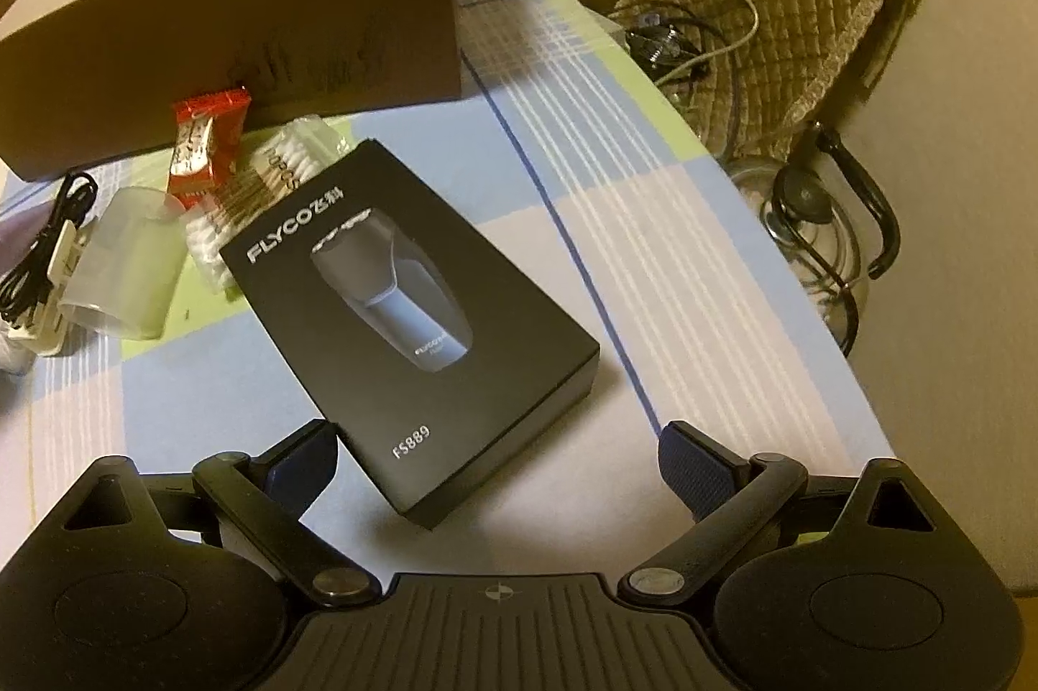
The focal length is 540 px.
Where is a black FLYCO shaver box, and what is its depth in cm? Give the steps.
Position in the image: (413, 319)
Endpoints: (312, 400), (492, 245)
Apparent span = sqrt((492 - 312)^2 + (400 - 245)^2) = 238 px
Actual span ≈ 7.7 cm
Depth = focal length * actual span / apparent span = 540 * 7.7 / 238 = 17.5 cm
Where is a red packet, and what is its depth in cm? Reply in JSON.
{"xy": [205, 146], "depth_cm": 23.7}
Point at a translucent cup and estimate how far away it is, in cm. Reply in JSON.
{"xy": [126, 274], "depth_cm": 21.3}
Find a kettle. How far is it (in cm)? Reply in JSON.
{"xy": [822, 225], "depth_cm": 37.8}
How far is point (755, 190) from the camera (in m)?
0.42
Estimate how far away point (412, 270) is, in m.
0.18
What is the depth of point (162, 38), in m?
0.21
